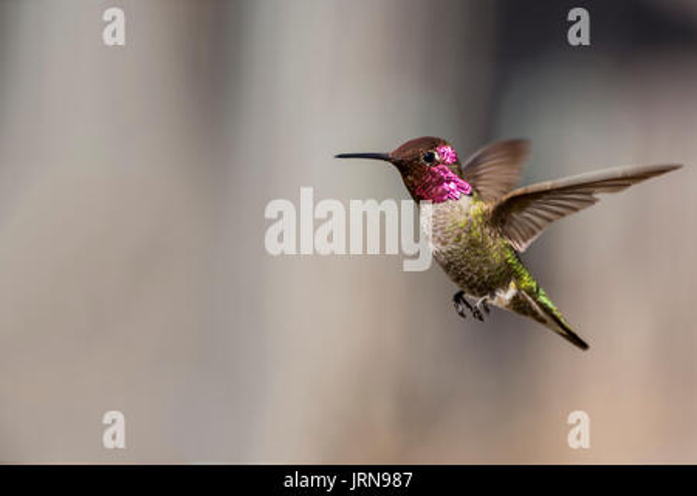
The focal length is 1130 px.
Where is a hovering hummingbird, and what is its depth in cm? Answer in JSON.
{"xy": [497, 220], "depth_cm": 35.3}
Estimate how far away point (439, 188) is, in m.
0.327
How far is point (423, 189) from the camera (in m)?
0.321
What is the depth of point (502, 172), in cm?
39.5
